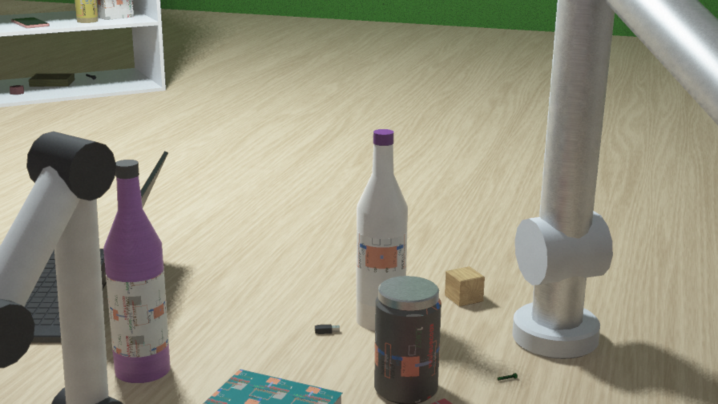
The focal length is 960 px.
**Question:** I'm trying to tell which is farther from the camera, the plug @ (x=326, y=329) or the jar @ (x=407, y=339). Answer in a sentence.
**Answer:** The plug is the more distant one.

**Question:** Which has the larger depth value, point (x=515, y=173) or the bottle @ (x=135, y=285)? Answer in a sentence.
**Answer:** My answer is point (x=515, y=173).

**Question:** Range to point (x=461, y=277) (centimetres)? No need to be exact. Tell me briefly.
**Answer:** About 152 cm.

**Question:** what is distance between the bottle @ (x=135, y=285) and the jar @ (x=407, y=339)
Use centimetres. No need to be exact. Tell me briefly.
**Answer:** Straight line: 36 cm.

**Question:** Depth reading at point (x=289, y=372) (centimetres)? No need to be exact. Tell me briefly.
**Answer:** Looks like 133 cm.

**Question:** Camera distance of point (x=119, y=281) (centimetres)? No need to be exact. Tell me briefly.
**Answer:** Approximately 125 cm.

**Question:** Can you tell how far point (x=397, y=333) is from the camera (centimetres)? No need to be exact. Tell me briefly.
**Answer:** About 121 cm from the camera.

